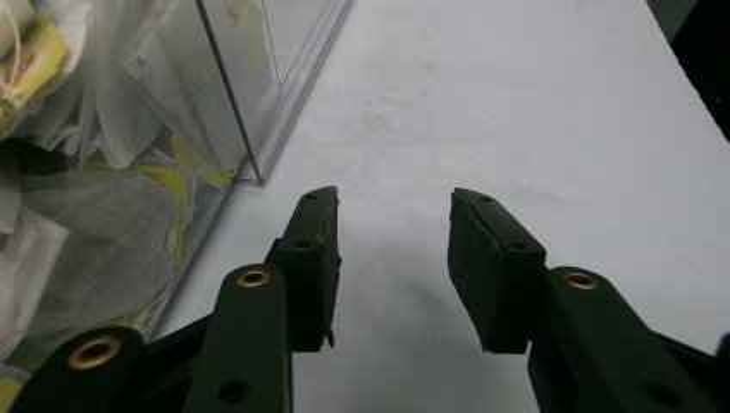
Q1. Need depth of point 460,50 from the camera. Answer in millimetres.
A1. 201 mm

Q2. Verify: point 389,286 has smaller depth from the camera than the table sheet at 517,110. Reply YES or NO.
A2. YES

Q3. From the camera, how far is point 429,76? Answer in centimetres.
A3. 18.8 cm

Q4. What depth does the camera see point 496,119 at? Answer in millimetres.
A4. 169 mm

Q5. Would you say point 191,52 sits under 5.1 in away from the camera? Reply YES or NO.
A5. YES

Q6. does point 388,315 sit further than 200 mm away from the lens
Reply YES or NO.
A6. NO

